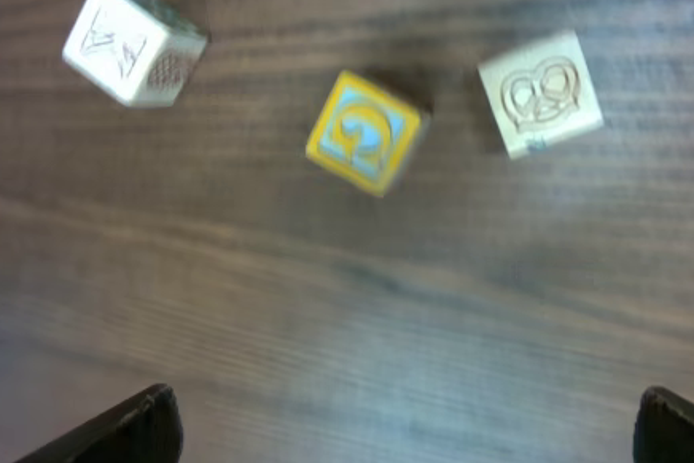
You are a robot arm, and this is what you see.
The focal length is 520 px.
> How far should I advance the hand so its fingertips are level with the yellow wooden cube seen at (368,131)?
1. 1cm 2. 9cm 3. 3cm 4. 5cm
2
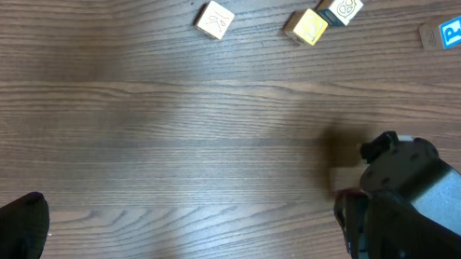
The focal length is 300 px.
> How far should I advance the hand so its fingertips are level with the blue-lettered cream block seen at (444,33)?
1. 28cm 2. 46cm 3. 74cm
1
